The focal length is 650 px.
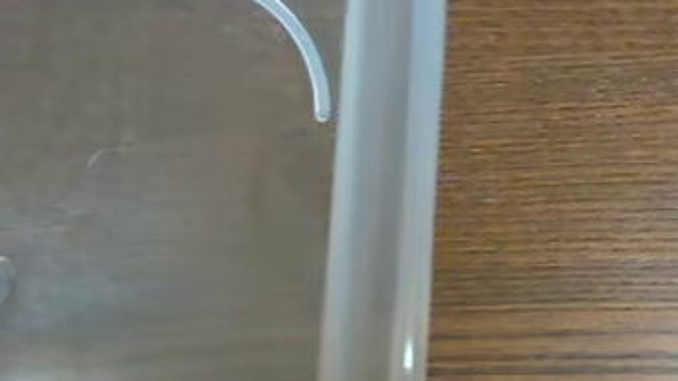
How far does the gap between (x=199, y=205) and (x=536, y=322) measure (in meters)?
0.080

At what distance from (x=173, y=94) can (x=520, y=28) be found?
77 mm

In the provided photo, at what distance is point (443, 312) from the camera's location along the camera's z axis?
14.2 centimetres

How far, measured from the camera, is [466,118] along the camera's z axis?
0.455 ft

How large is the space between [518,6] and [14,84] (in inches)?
4.49

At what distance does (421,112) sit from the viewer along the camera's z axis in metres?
0.135

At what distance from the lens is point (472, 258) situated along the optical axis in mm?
140

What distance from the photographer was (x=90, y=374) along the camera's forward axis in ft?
0.514

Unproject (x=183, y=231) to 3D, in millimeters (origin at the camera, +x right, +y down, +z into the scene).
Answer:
(-35, 9, 149)

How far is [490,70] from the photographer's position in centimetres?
13.7

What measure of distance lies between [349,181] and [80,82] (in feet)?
0.218

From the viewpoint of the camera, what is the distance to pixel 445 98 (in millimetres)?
139

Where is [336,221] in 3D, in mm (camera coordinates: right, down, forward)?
(0, 7, 139)

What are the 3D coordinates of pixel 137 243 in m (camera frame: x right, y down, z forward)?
(-0.046, 0.012, 0.152)

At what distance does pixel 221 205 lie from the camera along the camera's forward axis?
5.79 inches

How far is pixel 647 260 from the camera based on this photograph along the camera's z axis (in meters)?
0.135

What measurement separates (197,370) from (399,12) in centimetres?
9.1

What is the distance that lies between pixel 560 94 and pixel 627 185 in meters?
0.025
